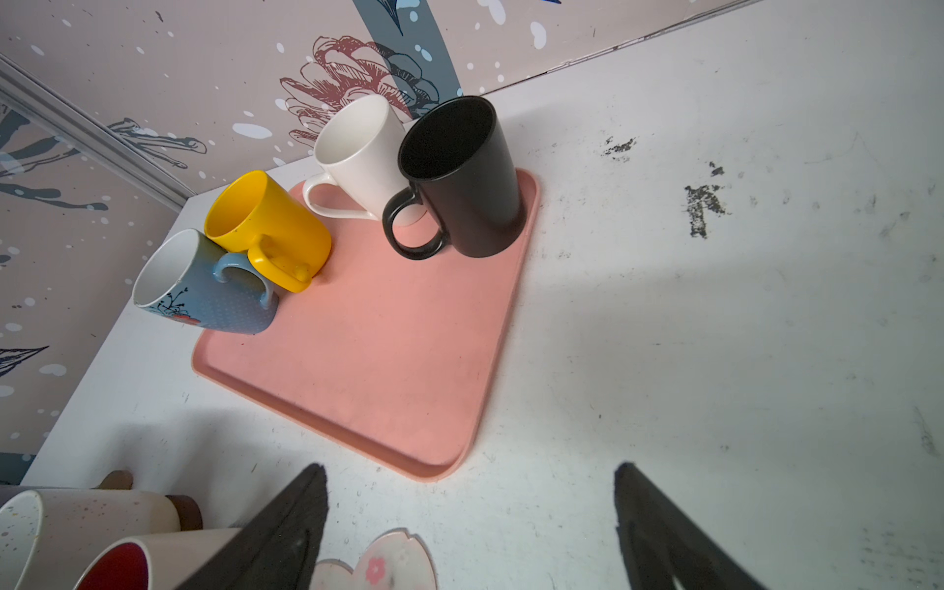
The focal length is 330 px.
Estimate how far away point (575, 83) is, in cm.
36.8
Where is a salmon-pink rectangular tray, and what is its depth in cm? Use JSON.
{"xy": [371, 361], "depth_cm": 30.3}
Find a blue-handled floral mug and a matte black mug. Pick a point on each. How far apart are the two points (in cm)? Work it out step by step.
Blue-handled floral mug: at (201, 285), depth ~ 30.8 cm
Matte black mug: at (450, 132), depth ~ 27.7 cm
Gap across the image ~ 26.2 cm
Depth gap = 30.8 - 27.7 = 3.1 cm
Distance = sqrt(gap across the image**2 + depth gap**2) = sqrt(26.2**2 + 3.1**2) = 26.4 cm
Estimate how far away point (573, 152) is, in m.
0.326
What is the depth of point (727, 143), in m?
0.267
